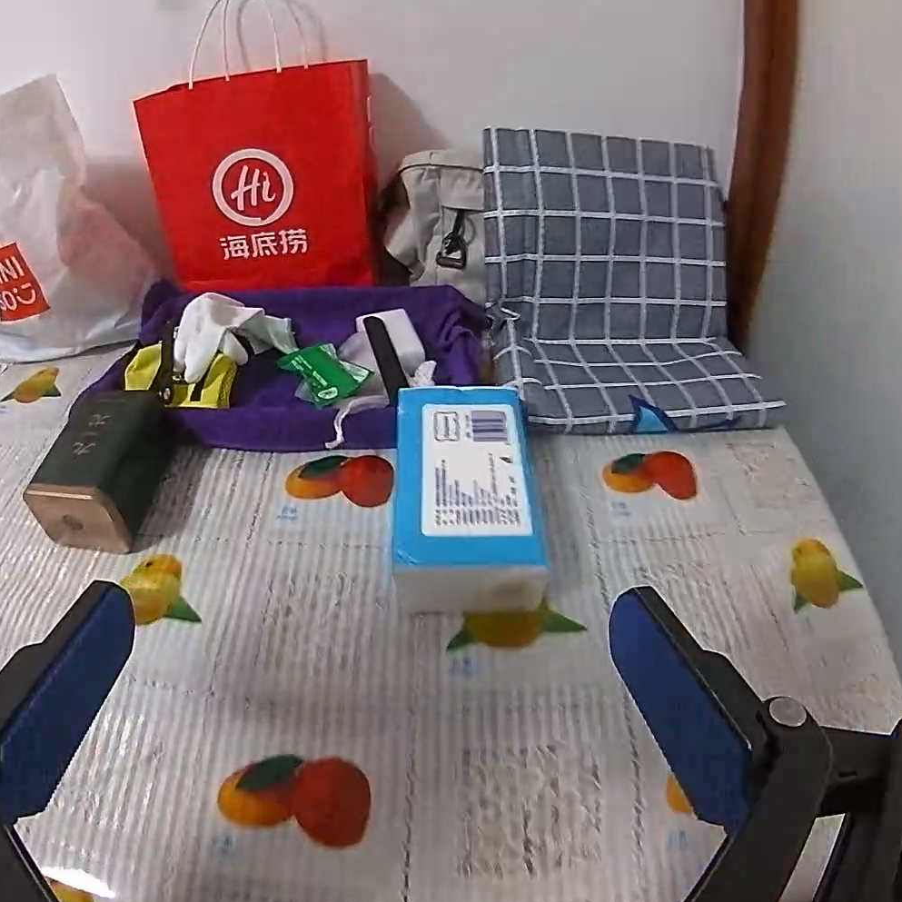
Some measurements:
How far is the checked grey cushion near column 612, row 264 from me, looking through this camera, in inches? 19.8 inches
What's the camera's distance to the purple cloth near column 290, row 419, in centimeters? 44.0 centimeters
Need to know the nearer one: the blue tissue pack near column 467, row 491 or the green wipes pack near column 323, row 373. The blue tissue pack
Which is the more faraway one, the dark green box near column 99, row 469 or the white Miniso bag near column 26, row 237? The white Miniso bag
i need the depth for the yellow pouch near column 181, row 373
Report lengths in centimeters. 49.8 centimeters
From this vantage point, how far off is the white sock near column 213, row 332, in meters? 0.476 meters
